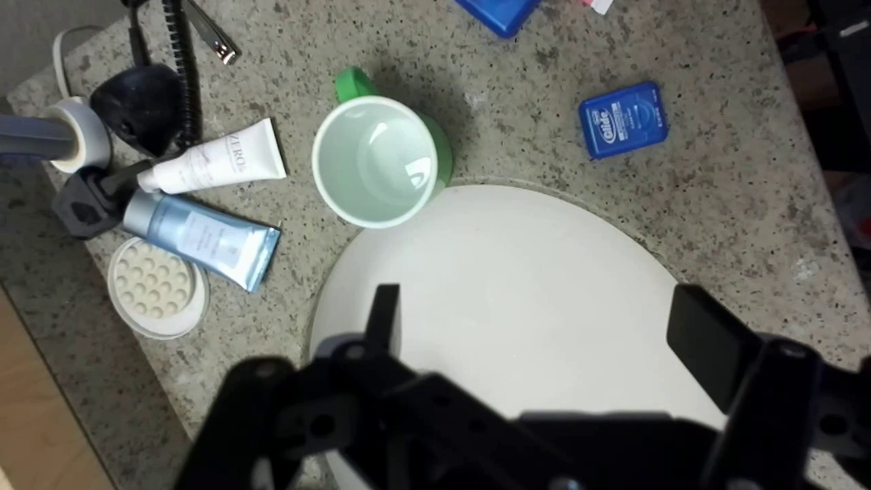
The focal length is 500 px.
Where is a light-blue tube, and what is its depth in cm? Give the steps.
Location: (228, 243)
Opposite edges: (131, 199), (268, 263)
Apparent span = √((268 - 131)² + (263 - 199)²) = 151 px
Real span ≈ 12.0 cm
Depth = focal length × real span / apparent span = 500 × 12.0 / 151 = 39.7 cm
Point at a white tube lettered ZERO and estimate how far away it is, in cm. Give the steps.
Location: (237, 158)
Opposite edges: (141, 186), (277, 147)
Apparent span = √((277 - 141)² + (186 - 147)²) = 141 px
Real span ≈ 11.3 cm
Depth = focal length × real span / apparent span = 500 × 11.3 / 141 = 40.1 cm
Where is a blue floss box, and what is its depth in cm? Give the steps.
Location: (624, 126)
Opposite edges: (615, 91), (632, 149)
Apparent span = √((632 - 615)² + (149 - 91)²) = 60 px
Real span ≈ 4.0 cm
Depth = focal length × real span / apparent span = 500 × 4.0 / 60 = 33.3 cm
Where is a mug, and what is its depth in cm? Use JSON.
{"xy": [382, 158], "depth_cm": 35.3}
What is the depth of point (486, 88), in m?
0.356
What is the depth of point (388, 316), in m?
0.134
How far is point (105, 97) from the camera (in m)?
0.366
